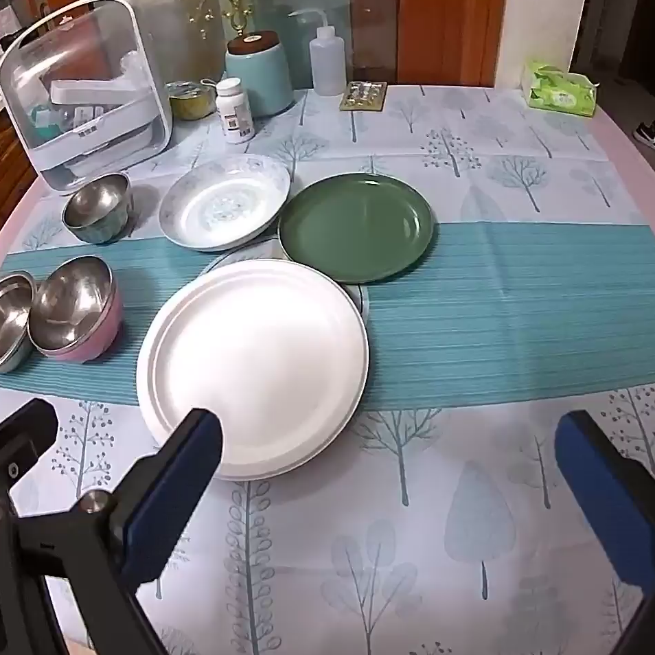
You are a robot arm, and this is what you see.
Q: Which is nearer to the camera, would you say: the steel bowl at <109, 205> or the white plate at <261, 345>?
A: It's the white plate.
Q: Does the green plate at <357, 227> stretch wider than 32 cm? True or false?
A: false
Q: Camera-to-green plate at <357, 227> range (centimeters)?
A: The depth is 48.5 cm.
